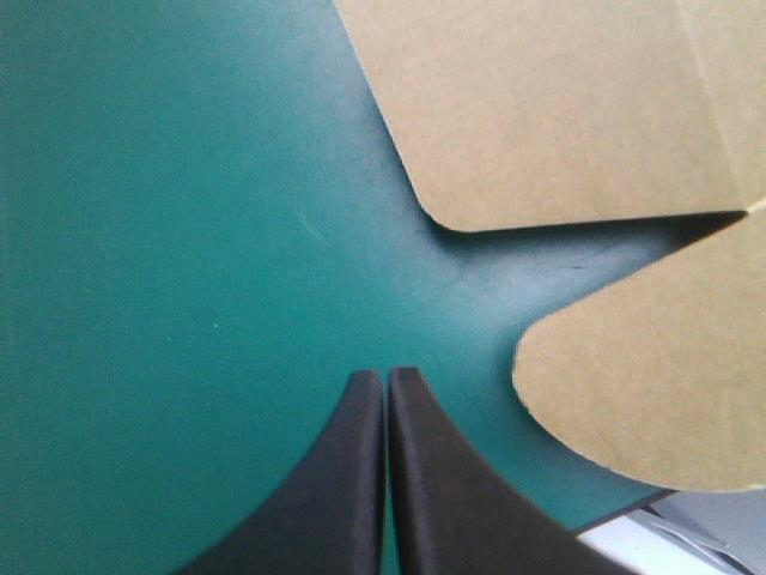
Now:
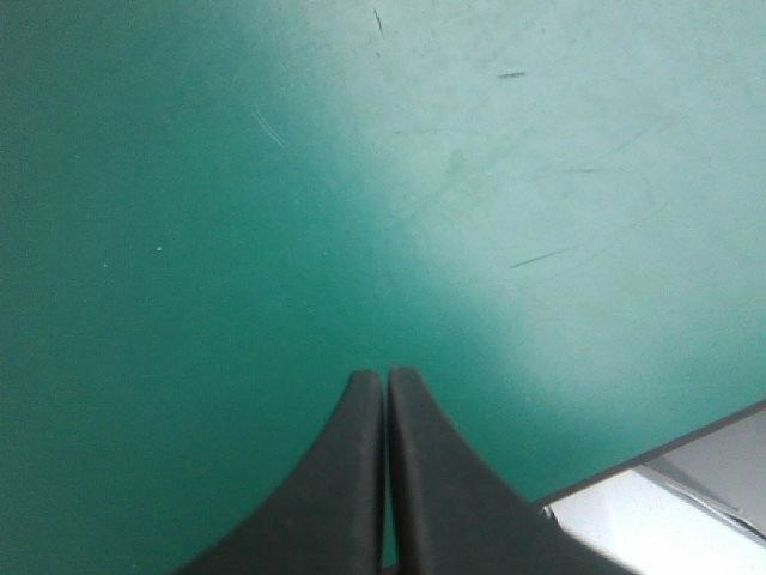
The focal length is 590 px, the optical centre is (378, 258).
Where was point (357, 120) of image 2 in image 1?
[384, 220]
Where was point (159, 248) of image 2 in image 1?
[216, 325]
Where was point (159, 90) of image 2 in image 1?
[218, 191]
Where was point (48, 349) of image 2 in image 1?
[117, 411]
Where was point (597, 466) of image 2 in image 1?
[587, 518]
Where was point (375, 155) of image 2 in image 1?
[399, 249]
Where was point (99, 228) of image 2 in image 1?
[164, 307]
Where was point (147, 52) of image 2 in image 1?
[208, 159]
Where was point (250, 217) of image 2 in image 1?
[293, 299]
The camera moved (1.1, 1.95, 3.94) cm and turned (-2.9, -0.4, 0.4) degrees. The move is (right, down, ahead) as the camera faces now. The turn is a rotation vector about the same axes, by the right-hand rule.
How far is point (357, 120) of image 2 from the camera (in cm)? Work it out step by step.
Match in image 1: (384, 220)
Lens distortion: small
Without the rotation = (384, 220) rotated by (2.9, 0.4, -0.4) degrees = (388, 190)
Shift in y = 190 - 120 = 70 px
Pixels from centre = 190 - 258 = -68 px
Depth = (focal length · move down - pixels from centre · move ahead) / shift = (590 · 1.95 - (-68) · 3.94) / 70 = (1150.5 - (-267.92)) / 70 = 1418.42 / 70 = 20.3 cm
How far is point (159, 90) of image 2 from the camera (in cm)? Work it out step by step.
Match in image 1: (218, 191)
Lens distortion: small
Without the rotation = (218, 191) rotated by (2.9, 0.4, -0.4) degrees = (221, 162)
Shift in y = 162 - 90 = 72 px
Pixels from centre = 162 - 258 = -96 px
Depth = (focal length · move down - pixels from centre · move ahead) / shift = (590 · 1.95 - (-96) · 3.94) / 72 = (1150.5 - (-378.24)) / 72 = 1528.74 / 72 = 21.2 cm
